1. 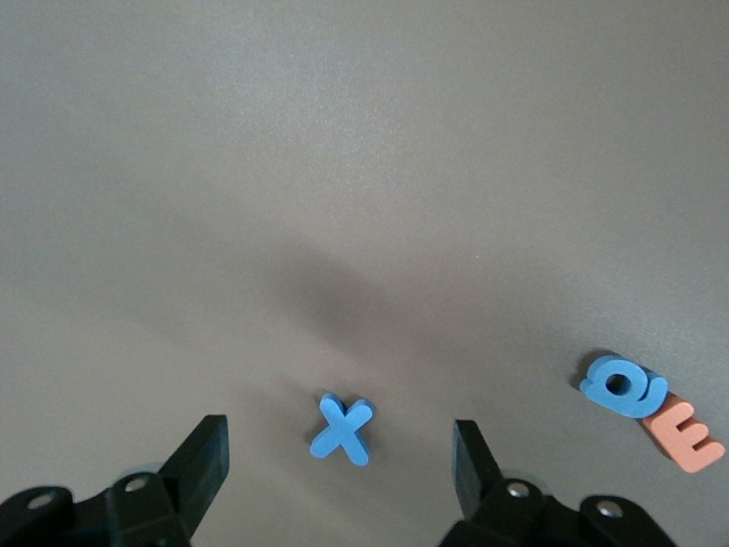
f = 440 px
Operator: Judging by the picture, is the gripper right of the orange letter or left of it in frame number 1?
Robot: Left.
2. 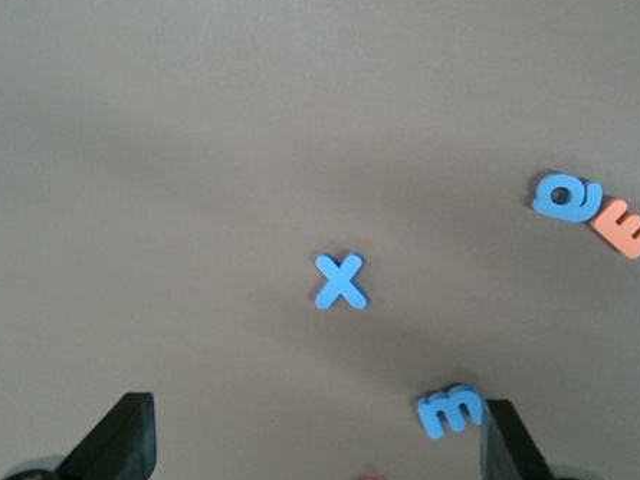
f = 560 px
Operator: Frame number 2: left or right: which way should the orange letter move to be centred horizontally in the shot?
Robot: Left.
